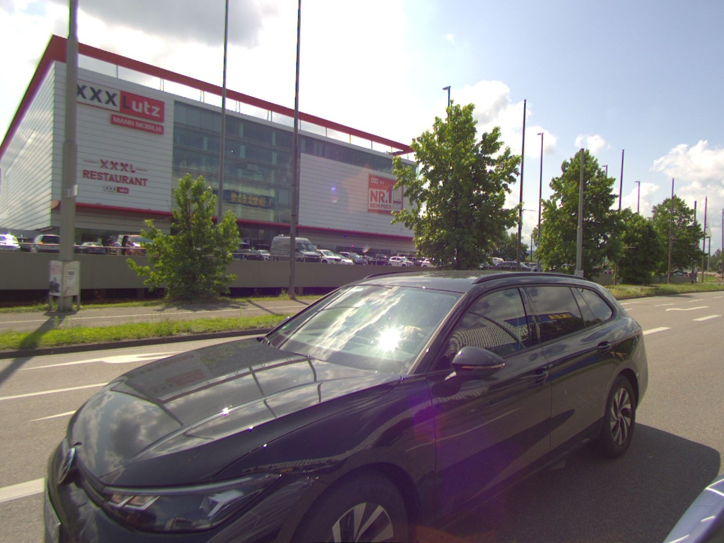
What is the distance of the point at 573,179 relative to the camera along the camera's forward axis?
34.2 metres

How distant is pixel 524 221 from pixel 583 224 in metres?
11.3

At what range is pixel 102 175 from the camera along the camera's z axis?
6367 centimetres

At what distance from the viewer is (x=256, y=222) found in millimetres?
74107

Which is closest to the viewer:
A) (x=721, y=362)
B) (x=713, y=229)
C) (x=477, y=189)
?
(x=721, y=362)

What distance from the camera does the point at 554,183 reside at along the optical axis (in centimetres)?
3652

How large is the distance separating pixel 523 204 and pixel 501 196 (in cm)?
443

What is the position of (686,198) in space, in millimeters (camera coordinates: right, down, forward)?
(37619, -8125, 52268)

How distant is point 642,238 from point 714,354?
134 ft

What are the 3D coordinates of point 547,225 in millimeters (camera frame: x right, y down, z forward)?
(15698, -3716, 38075)

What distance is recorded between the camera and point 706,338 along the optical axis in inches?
386

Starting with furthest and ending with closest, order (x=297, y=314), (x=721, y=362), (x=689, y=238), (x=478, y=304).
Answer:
1. (x=689, y=238)
2. (x=721, y=362)
3. (x=297, y=314)
4. (x=478, y=304)

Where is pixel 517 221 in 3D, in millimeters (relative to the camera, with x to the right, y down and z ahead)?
(8754, -2670, 25331)

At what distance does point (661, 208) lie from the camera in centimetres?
5347

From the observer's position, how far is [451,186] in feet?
79.0

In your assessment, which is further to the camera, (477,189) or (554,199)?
(554,199)

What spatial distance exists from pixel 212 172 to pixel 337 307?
253 feet

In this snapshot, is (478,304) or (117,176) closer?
(478,304)

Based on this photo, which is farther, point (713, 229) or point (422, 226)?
point (713, 229)

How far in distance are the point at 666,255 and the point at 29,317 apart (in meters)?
48.7

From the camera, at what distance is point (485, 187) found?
24.8 meters

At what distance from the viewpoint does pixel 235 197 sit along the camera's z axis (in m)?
77.7

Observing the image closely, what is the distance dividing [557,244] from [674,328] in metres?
25.2
